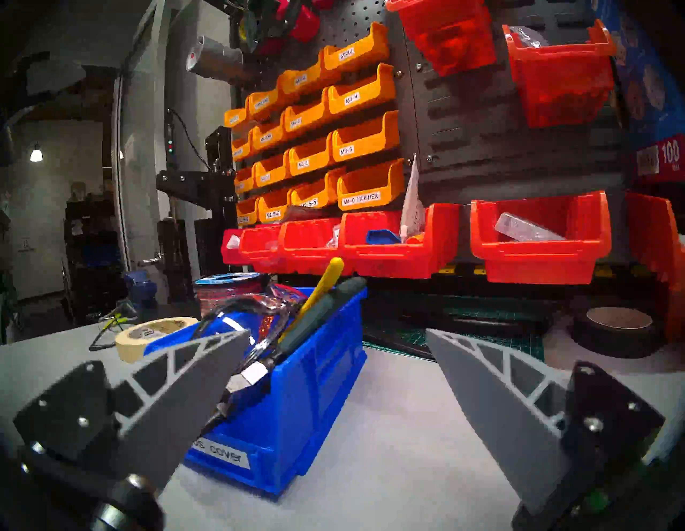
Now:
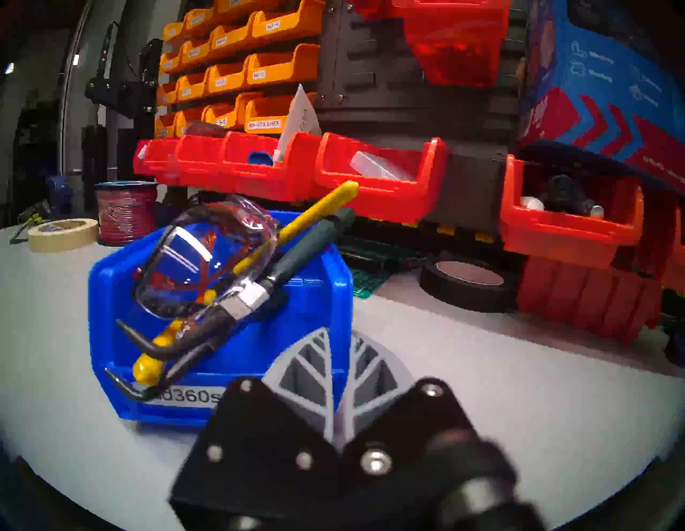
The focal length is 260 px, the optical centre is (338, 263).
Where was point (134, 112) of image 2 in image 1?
[215, 202]
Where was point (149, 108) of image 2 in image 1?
[231, 198]
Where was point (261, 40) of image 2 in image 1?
[338, 115]
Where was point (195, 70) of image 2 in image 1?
[266, 154]
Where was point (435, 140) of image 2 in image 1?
[602, 196]
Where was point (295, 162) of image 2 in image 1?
[435, 235]
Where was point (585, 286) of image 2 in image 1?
out of view
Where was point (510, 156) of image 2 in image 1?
[665, 201]
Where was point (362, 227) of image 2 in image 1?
[469, 284]
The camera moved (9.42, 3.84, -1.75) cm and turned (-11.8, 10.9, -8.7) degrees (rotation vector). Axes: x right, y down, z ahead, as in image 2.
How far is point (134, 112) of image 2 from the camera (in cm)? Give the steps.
In image 1: (215, 202)
Lens distortion: too large to triangulate
Depth ≈ 42.6 cm
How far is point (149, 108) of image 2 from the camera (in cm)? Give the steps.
In image 1: (231, 198)
Lens distortion: too large to triangulate
Depth ≈ 43.2 cm
